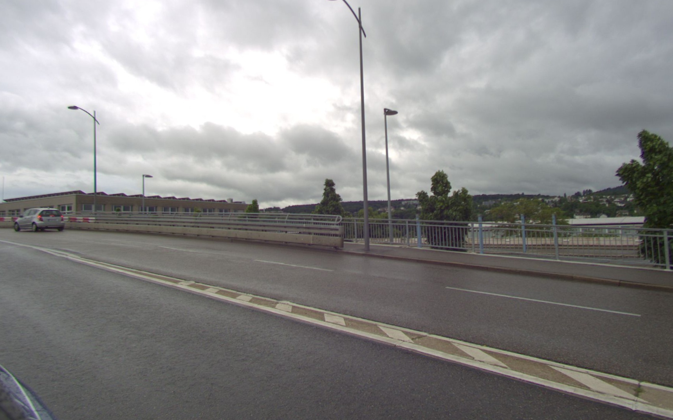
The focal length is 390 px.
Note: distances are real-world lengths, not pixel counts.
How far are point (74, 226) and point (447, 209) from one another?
90.7 ft

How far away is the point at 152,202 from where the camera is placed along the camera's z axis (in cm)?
7251

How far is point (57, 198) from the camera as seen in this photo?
6530 cm

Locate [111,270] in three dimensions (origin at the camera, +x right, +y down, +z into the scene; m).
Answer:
(-5.44, 1.41, 9.45)

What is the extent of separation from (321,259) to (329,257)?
528mm

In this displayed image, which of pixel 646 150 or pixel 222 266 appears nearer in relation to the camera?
pixel 222 266

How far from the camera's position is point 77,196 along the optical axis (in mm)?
60501

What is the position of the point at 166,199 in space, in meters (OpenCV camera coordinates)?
(-34.20, -2.16, 78.63)

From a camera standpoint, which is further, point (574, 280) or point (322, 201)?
point (322, 201)

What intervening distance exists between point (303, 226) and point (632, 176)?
1232 cm

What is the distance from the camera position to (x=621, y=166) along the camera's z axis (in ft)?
36.4

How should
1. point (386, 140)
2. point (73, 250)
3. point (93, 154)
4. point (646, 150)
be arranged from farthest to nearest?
point (93, 154) > point (386, 140) > point (73, 250) > point (646, 150)

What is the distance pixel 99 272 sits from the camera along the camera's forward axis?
9080 mm

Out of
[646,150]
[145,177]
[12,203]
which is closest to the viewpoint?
[646,150]

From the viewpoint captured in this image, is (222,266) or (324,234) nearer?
(222,266)

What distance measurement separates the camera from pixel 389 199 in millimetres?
16954

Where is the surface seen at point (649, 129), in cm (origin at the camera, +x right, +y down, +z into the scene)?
(881, -220, 1100)

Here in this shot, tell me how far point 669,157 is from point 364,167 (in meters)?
8.53

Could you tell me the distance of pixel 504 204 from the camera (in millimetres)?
63457

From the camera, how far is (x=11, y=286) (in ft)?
25.0

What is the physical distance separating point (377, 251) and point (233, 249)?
219 inches

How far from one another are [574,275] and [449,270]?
2.82 meters

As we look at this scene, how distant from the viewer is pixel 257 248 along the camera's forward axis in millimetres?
15057
